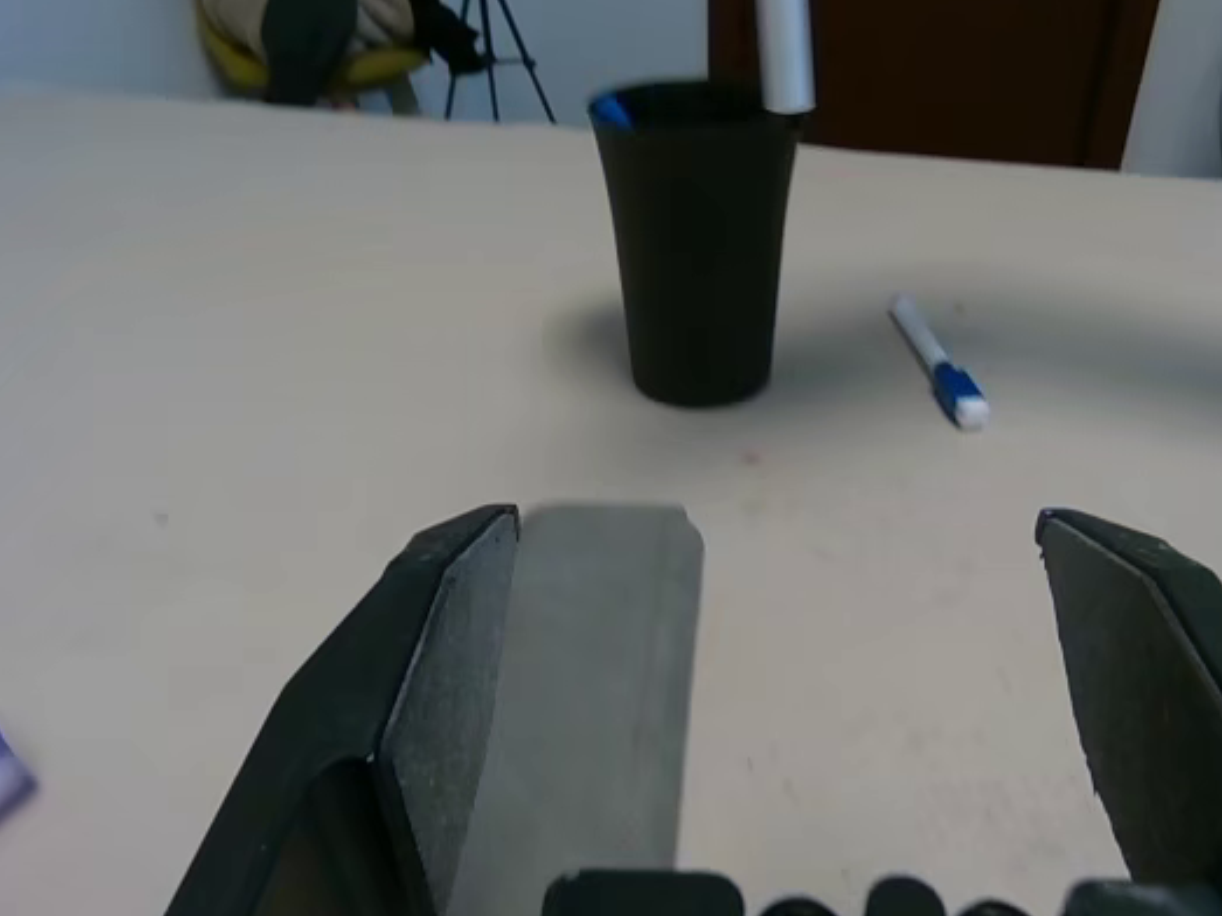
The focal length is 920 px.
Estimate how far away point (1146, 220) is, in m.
0.53
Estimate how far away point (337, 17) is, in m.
1.43
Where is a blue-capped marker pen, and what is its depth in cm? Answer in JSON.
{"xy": [959, 393], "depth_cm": 35.9}
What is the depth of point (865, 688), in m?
0.25
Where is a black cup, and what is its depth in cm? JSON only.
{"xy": [695, 153], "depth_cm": 30.6}
